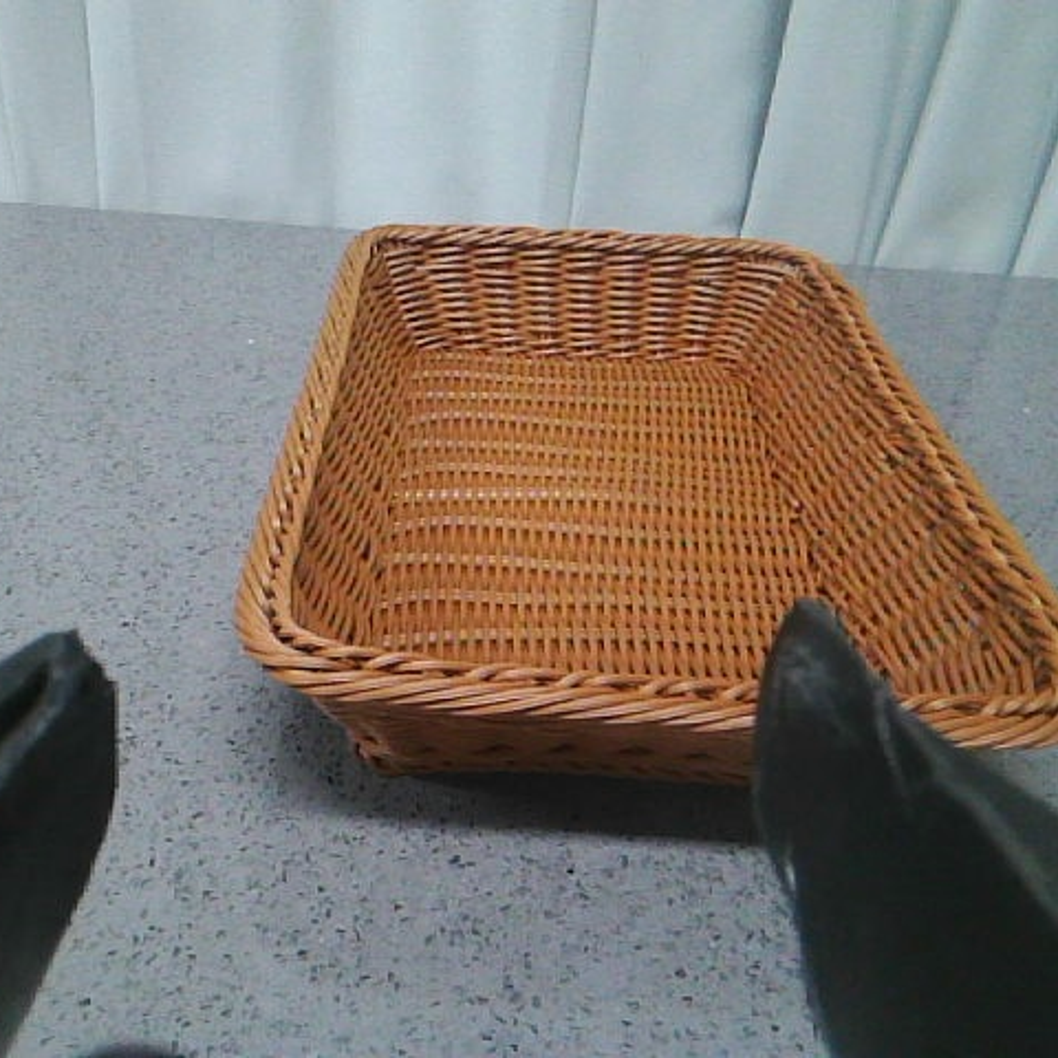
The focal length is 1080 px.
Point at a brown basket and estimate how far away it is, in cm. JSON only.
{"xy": [576, 457], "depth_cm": 48.3}
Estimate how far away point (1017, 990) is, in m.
0.072
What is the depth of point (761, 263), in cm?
54.8
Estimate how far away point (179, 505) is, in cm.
44.9
